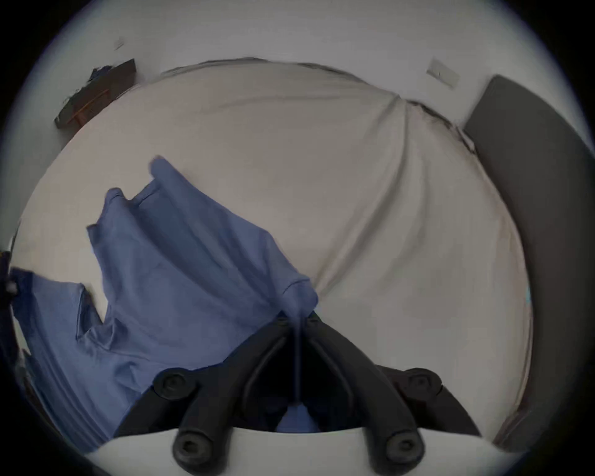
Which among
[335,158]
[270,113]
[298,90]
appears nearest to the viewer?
[335,158]

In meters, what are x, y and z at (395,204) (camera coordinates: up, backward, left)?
(0.040, -0.186, -0.116)

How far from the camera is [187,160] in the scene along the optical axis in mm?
177

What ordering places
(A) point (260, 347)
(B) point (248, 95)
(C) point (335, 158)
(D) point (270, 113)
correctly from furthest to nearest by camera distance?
(B) point (248, 95)
(D) point (270, 113)
(C) point (335, 158)
(A) point (260, 347)

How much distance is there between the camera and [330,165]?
0.20 m

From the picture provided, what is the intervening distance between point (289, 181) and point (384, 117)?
1.153ft

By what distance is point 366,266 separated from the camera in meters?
0.14

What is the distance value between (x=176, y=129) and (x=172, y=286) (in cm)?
25.7

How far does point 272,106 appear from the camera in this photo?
0.27m

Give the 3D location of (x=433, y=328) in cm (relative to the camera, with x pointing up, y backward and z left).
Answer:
(-8.7, -12.3, -13.2)

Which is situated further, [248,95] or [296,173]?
[248,95]

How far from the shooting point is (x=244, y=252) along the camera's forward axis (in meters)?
0.13

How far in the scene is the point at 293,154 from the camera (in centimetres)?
20.0

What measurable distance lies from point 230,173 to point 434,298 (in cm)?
25.2

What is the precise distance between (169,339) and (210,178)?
15.9 cm

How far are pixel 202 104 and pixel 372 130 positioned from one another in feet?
1.14

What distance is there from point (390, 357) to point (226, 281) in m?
0.15

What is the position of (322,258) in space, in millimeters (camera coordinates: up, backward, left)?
(-16, -142, -21)

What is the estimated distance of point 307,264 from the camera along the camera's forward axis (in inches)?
5.44

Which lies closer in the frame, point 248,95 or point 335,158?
point 335,158

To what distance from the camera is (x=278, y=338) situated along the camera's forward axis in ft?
0.26

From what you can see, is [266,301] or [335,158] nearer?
[266,301]

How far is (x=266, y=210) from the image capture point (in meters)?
0.16
